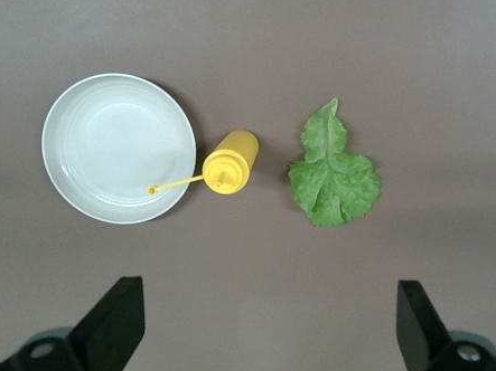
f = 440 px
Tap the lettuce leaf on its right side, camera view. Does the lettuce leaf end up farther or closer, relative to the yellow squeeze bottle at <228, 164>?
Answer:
closer
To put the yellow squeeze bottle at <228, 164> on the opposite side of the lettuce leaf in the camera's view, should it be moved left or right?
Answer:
right
